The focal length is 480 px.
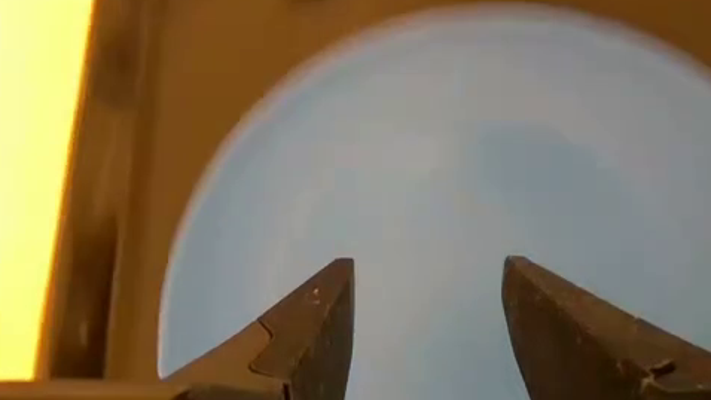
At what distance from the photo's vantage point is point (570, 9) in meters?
0.21

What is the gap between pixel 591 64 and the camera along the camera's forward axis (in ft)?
0.62

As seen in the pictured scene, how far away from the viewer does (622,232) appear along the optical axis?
0.17 meters

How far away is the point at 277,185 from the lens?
22.9 cm

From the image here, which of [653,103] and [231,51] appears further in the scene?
[231,51]

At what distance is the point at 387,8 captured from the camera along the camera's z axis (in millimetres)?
240

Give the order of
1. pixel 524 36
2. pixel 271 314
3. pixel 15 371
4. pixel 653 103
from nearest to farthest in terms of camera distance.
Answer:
pixel 271 314, pixel 653 103, pixel 524 36, pixel 15 371

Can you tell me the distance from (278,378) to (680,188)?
16.9 centimetres

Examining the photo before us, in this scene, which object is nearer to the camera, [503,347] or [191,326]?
[503,347]

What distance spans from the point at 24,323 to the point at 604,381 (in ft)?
0.93

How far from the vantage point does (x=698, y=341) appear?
15.3 centimetres

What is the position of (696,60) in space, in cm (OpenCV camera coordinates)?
(14.0, -5.7, 18.7)

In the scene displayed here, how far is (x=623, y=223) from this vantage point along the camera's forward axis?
0.17m

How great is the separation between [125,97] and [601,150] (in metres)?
0.25

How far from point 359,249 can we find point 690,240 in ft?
0.41

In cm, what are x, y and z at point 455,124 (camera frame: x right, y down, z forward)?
(4.4, -3.3, 20.9)

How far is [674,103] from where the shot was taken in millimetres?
175

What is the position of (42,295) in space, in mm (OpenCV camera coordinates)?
(-162, 49, 258)

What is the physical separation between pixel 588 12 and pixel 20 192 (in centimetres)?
31.3

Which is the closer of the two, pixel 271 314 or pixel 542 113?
pixel 271 314

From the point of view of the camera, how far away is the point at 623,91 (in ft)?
0.60

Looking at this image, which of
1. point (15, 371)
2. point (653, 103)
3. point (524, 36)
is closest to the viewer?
point (653, 103)
